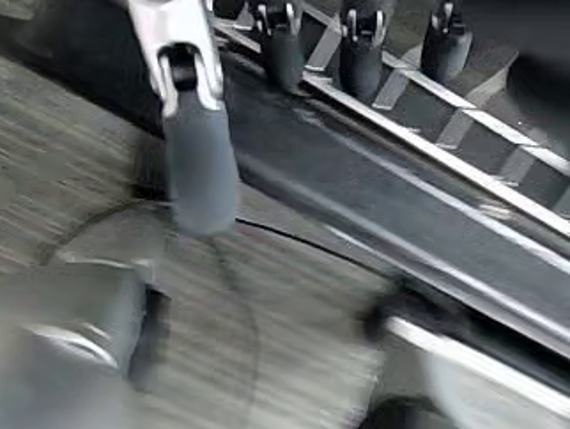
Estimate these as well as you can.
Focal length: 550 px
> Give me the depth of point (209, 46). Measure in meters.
about 0.130 meters
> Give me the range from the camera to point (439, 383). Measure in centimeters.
about 56.3 centimeters
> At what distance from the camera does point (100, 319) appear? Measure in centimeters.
about 33.7 centimeters
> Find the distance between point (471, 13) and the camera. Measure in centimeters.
about 6.3 centimeters
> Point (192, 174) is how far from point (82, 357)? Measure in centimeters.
about 19.6 centimeters
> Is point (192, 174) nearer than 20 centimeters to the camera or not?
yes
